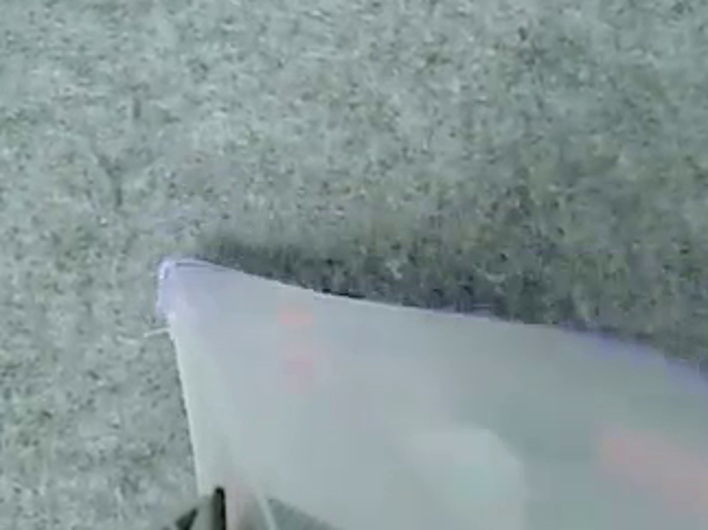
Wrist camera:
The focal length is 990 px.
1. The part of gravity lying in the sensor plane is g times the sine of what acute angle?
Approximately 13°
